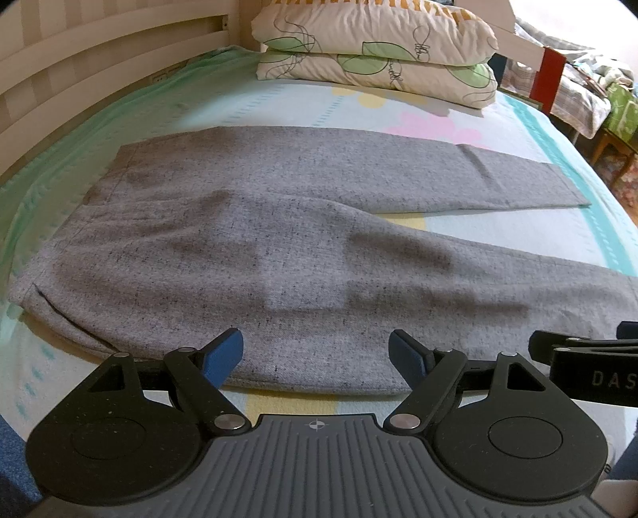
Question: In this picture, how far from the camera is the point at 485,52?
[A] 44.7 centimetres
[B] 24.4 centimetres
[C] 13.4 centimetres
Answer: [A]

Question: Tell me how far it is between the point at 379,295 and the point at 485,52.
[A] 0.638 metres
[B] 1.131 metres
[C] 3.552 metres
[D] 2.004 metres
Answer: [A]

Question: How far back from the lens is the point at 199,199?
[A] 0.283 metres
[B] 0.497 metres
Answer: [A]

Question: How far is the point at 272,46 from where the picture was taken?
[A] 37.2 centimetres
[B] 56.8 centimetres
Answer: [B]

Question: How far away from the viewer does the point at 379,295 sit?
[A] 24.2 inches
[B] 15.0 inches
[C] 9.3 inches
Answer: [C]

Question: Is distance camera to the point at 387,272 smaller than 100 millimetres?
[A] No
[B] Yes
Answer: [A]

